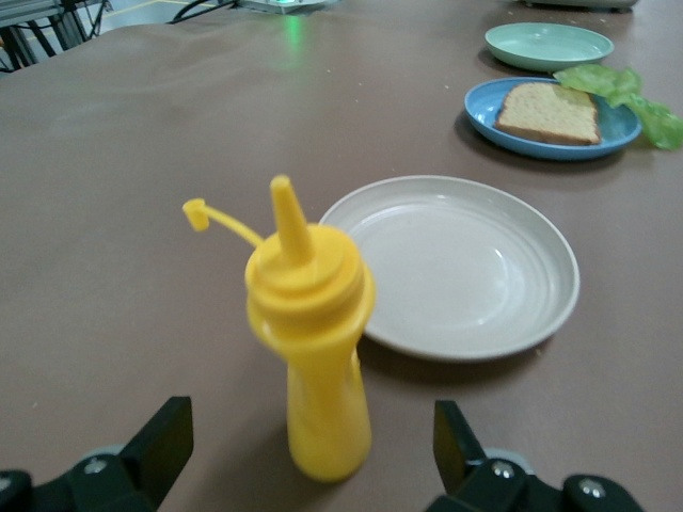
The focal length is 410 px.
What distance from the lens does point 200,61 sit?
2.296 feet

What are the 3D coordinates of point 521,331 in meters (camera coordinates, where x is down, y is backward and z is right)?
(0.049, -0.275, 0.119)

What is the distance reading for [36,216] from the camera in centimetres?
39.5

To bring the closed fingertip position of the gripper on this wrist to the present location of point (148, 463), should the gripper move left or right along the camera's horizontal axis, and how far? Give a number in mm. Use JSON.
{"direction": "left", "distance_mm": 45}

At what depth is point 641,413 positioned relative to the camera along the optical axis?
0.804 ft

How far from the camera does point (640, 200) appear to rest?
400 millimetres

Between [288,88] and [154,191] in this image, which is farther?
[288,88]

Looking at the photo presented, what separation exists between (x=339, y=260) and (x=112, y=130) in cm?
51.6

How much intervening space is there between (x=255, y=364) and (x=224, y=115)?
1.282 feet

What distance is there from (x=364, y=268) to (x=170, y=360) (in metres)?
0.195

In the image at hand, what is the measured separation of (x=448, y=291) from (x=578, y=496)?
0.728ft

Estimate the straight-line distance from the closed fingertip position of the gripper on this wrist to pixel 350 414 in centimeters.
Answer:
1.7

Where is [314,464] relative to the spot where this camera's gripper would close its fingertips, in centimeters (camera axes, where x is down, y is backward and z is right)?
(3.9, -3.3, -0.3)

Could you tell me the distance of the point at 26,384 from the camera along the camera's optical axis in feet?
0.865

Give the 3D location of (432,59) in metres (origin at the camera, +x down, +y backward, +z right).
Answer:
(-0.336, -0.695, 0.150)

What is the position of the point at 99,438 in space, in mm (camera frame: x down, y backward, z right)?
(106, -238, -142)

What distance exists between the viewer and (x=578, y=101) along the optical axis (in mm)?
507

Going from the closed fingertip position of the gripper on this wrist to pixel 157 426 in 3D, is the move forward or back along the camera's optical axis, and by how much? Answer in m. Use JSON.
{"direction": "back", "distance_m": 0.038}

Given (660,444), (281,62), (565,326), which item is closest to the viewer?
(660,444)

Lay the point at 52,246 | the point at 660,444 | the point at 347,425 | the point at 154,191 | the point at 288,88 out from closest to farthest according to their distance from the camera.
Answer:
the point at 347,425 → the point at 660,444 → the point at 52,246 → the point at 154,191 → the point at 288,88

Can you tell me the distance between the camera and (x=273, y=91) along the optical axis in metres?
0.602

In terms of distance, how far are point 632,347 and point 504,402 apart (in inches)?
4.15

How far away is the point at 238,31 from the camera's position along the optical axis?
0.828 metres

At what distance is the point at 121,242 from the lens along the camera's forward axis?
14.33 inches

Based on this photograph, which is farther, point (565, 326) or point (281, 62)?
point (281, 62)

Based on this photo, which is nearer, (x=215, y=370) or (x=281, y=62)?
(x=215, y=370)

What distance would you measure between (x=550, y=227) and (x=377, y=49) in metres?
0.540
